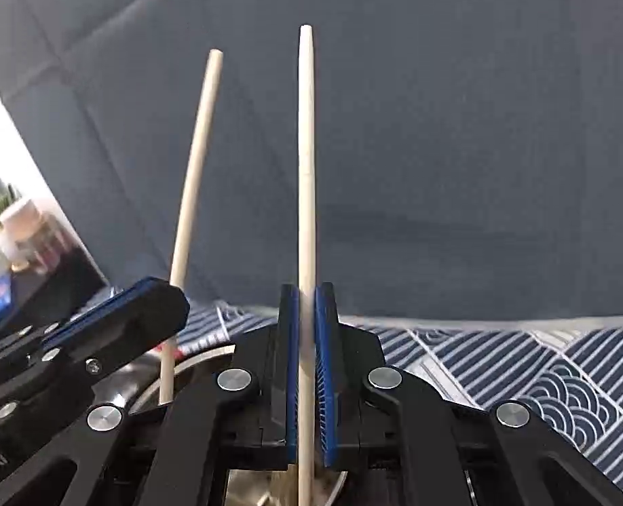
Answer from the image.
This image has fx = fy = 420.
Query: Estimate depth: pixel (458, 340). Reply in plain English.
Result: The distance between the lens and pixel (458, 340) is 32.2 cm.
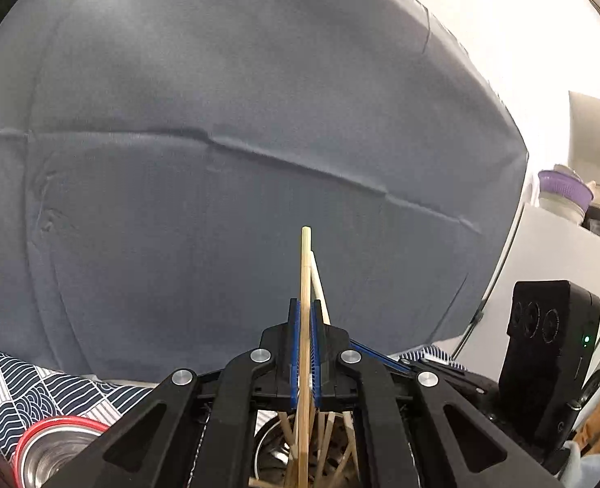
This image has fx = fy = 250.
Query: Estimate depth: pixel (475, 270). Reply in plain English.
Result: The distance between the lens and pixel (475, 270) is 50.4 cm.
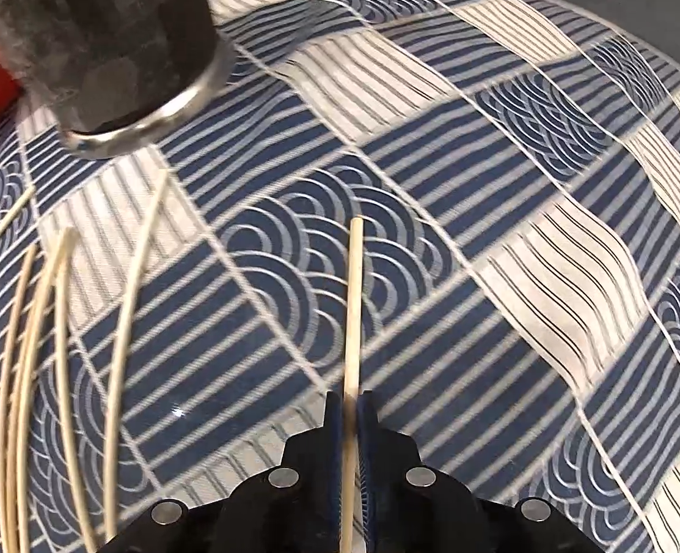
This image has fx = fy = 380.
Query: Estimate depth: pixel (346, 115). Reply in plain English.
Result: The distance between the lens and pixel (346, 115) is 17.0 cm.
